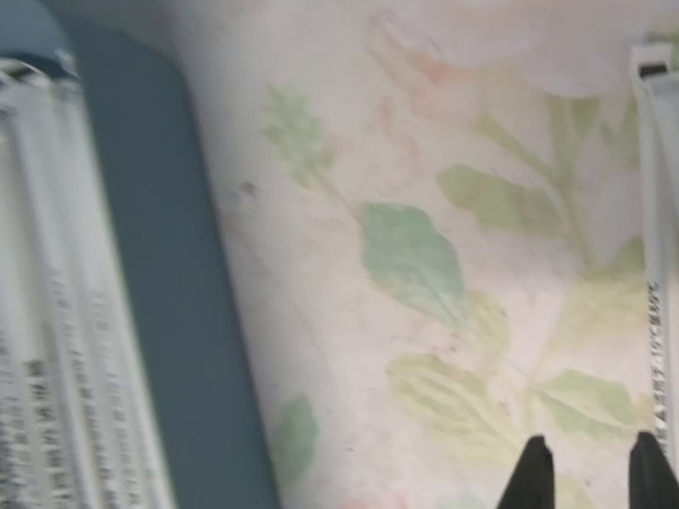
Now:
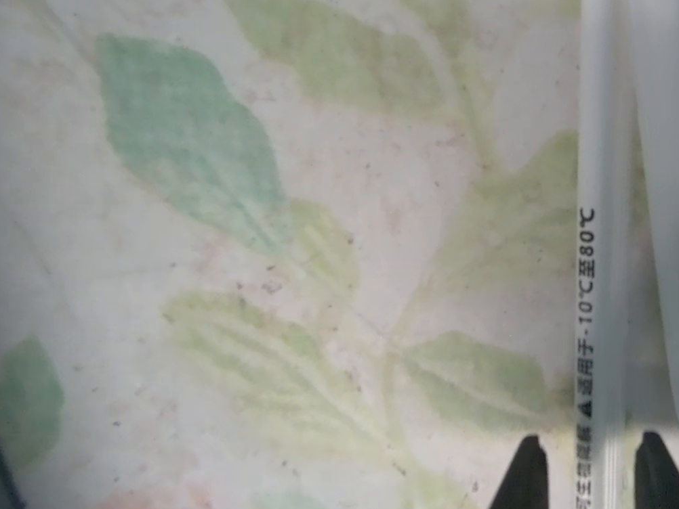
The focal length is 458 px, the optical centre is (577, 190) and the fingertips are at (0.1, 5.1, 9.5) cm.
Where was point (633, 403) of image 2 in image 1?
out of view
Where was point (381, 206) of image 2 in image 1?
[523, 290]
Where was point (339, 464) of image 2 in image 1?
[495, 470]
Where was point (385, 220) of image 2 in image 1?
[526, 299]
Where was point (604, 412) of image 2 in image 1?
[675, 417]
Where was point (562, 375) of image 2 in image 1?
[643, 395]
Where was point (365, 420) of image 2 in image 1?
[513, 436]
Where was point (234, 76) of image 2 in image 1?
[438, 220]
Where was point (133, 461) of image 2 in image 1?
[358, 477]
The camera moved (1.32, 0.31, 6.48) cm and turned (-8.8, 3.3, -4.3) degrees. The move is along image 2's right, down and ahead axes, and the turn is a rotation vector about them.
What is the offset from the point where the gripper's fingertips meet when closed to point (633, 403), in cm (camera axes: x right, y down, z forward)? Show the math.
Match in image 1: out of view, so can't triangulate
Depth: about 10.7 cm
Right of the camera: about 1.3 cm
Down from the camera: about 4.6 cm
From the fingertips = (right, down, depth) - fingertips = (1.3, 4.6, 10.7) - (0.1, 5.1, 9.5) = (1.2, -0.5, 1.2) cm
Between the fingers? maybe
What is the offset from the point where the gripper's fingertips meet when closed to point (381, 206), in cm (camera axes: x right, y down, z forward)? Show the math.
Match in image 1: (523, 290)
Lens distortion: small
Without the rotation = (523, 290) rotated by (8.8, -3.3, 4.3) degrees = (493, 214)
Parallax in x = 493 - 381 = 112 px
Pixels from centre = 493 - 577 = -84 px
Depth = (focal length * move right - pixels from centre * move ahead) / parallax = (458 * 1.32 - (-84) * 6.48) / 112 = (604.56 - (-544.32)) / 112 = 1148.88 / 112 = 10.3 cm
Right of the camera = (x - centre x) * depth / focal length = (381 - 577) * 10.3 / 458 = -4.4 cm
Down from the camera = (y - centre y) * depth / focal length = (206 - 190) * 10.3 / 458 = 0.4 cm
From the fingertips = (right, down, depth) - fingertips = (-4.4, 0.4, 10.3) - (0.1, 5.1, 9.5) = (-4.5, -4.7, 0.8) cm
Between the fingers? no
